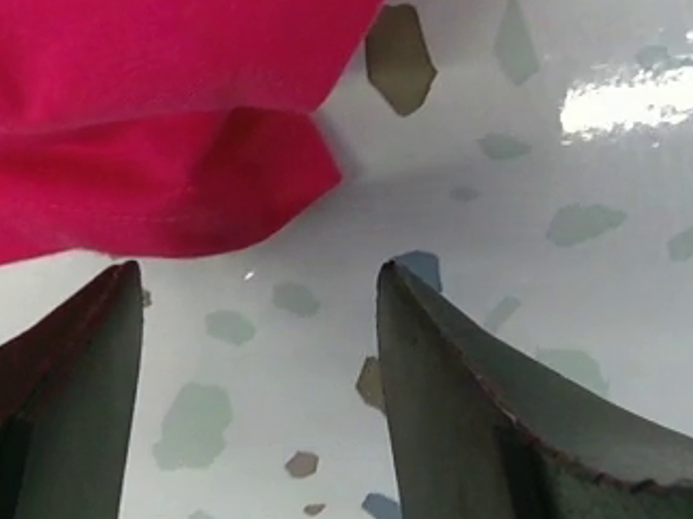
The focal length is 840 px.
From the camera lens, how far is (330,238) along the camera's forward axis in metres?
0.169

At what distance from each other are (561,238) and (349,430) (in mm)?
62

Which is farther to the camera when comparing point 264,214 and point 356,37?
point 264,214

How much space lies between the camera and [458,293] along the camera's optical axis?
6.71 inches

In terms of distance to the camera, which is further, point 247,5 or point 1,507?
point 247,5

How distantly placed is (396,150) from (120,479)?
0.076m

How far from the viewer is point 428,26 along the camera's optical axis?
0.149 m

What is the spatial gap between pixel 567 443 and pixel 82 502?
0.057m

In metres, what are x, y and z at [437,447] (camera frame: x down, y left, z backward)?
(0.022, -0.011, -0.104)

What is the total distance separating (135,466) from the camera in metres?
0.200

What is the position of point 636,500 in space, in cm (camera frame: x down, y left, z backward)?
(1.3, -1.6, -5.0)

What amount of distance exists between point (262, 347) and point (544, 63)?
8.2 cm

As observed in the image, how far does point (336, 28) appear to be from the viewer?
0.120m

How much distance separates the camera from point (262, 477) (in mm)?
196

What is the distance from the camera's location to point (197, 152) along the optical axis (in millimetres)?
150

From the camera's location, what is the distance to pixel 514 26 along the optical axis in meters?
0.147

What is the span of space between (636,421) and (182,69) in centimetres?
7.5

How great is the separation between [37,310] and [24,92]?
0.075 meters

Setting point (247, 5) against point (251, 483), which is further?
point (251, 483)

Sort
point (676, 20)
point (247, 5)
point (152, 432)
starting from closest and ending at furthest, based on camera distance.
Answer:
point (247, 5)
point (676, 20)
point (152, 432)

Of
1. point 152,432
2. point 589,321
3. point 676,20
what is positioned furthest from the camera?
point 152,432

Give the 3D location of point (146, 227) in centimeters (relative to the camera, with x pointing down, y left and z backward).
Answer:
(-0.6, 3.8, -15.7)

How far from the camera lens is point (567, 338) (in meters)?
0.172
